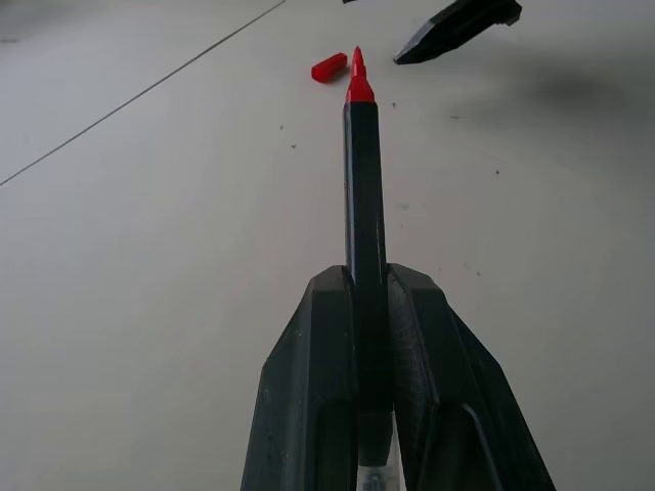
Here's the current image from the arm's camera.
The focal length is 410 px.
Input: How far is the spot at (304, 85) from me, looking through this camera? Give it in millimetres.
Output: The spot at (304, 85) has a depth from the camera of 278 mm.
Input: How far is the spot at (447, 368) from where the picture was taken? Give it in millimetres.
Output: The camera sees the spot at (447, 368) at a depth of 62 mm.
Input: From where this photo was taken, how far away is the spot at (418, 437)? Give it in millimetres.
Output: Relative to the camera, the spot at (418, 437) sits at a depth of 63 mm.
Input: Tell me the distance from the viewpoint to the spot at (354, 459). Give it in millimetres.
Output: The depth of the spot at (354, 459) is 61 mm.
Input: what is distance of the spot at (354, 101) to the camera
Give it in millimetres.
Output: In this image, the depth of the spot at (354, 101) is roughly 108 mm.
Input: how far is the spot at (418, 437) from the spot at (304, 85) in real life
Give it in millimetres.
Output: The distance of the spot at (304, 85) from the spot at (418, 437) is about 260 mm.
Input: Give the depth of the spot at (429, 29) relative to the camera. Give it in millimetres.
Output: The camera's distance to the spot at (429, 29) comes out to 251 mm.
